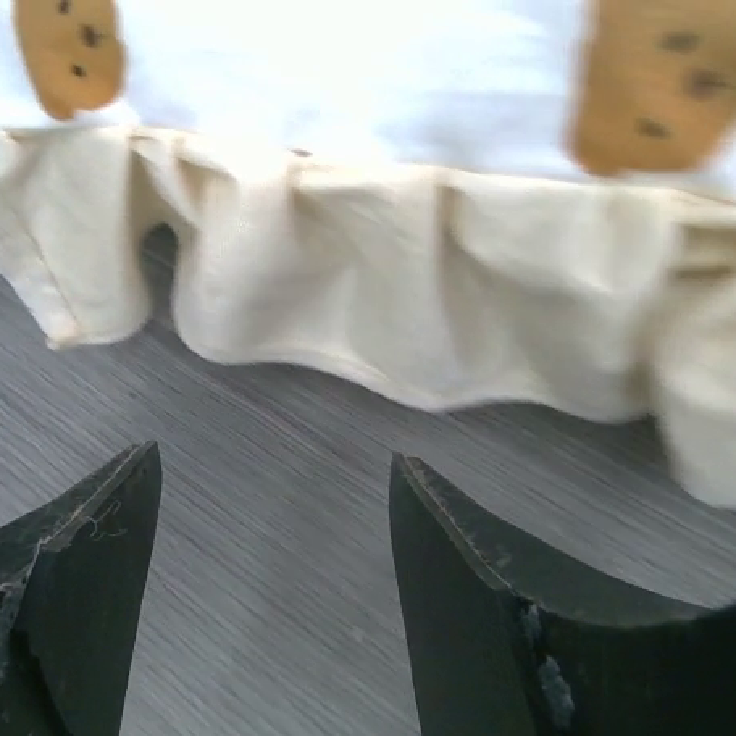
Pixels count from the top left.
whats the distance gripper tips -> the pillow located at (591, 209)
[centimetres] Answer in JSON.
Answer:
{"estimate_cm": 8.7}
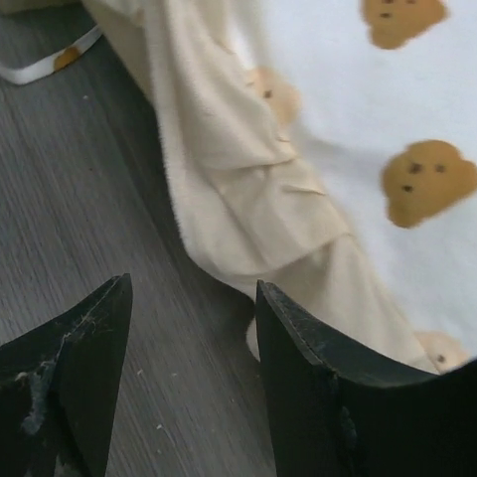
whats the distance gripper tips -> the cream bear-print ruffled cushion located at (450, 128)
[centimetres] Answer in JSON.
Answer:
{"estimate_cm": 12.9}
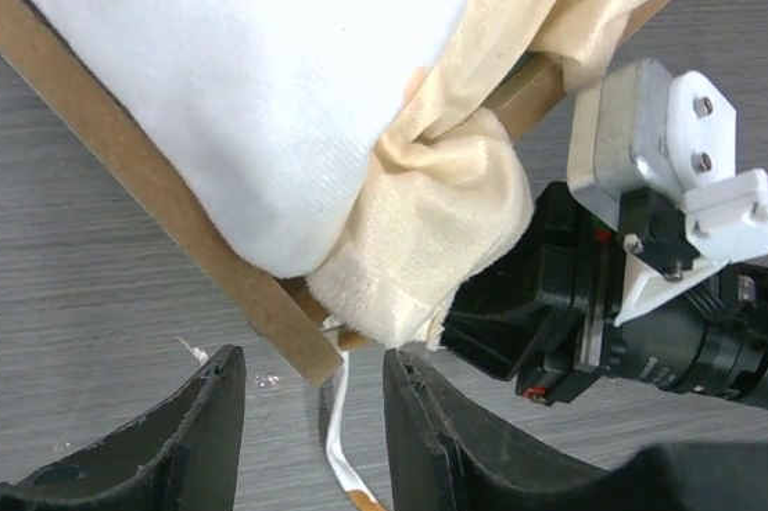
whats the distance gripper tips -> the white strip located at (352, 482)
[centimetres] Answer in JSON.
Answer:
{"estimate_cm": 19.3}
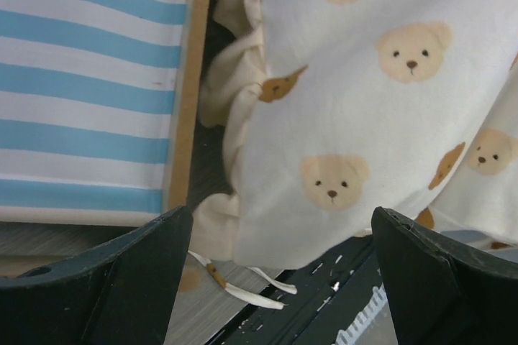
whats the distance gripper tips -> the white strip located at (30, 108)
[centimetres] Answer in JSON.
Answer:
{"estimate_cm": 19.4}
